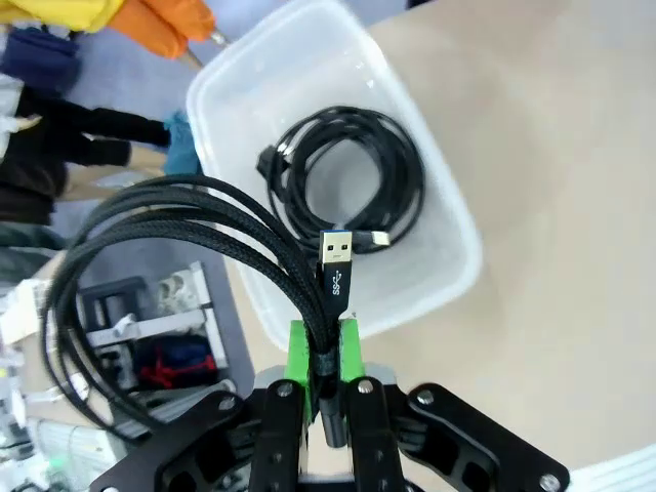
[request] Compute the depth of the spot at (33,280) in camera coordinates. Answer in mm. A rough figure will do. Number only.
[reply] 1089
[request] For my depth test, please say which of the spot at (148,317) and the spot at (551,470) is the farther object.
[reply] spot at (148,317)
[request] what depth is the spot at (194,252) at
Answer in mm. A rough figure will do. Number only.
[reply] 1668
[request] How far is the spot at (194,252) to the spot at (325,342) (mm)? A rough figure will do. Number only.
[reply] 1650
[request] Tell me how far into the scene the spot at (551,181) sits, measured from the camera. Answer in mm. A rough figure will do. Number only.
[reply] 338
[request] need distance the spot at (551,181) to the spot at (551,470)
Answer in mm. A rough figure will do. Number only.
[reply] 349
